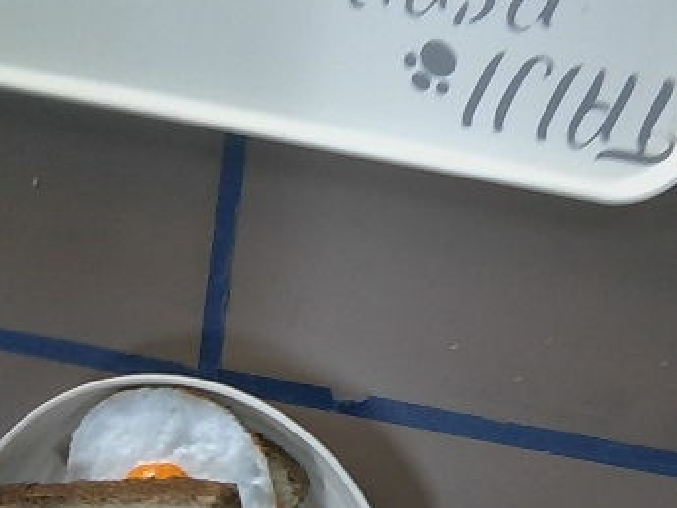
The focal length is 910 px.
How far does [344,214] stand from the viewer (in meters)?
0.38

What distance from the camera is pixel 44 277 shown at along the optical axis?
417 mm

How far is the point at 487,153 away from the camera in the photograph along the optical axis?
0.36 m

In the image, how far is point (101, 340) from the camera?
16.26 inches

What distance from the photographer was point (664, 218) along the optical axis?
348 millimetres

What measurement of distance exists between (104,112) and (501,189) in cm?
17.0

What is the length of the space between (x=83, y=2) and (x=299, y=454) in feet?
0.68

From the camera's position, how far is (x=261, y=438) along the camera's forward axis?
0.39 meters

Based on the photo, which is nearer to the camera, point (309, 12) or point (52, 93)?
point (309, 12)

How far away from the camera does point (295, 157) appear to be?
1.257ft

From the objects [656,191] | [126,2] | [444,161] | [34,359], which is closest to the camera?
[656,191]

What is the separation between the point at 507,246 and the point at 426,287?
37mm

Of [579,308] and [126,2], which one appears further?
[126,2]

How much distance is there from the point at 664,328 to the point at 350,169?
5.57 inches

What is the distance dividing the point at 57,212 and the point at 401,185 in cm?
15.2

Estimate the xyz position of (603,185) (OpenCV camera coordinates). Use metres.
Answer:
(0.102, -0.027, 0.350)

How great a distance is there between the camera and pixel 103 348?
16.26 inches

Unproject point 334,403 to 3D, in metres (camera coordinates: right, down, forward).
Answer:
(-0.002, 0.064, 0.388)

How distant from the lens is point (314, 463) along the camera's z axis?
15.12 inches

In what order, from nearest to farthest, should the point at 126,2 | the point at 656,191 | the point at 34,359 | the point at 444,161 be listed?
the point at 656,191, the point at 444,161, the point at 126,2, the point at 34,359

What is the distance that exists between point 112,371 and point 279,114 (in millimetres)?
136

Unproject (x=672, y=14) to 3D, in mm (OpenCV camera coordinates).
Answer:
(125, -90, 341)

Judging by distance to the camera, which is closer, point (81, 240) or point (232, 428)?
point (232, 428)
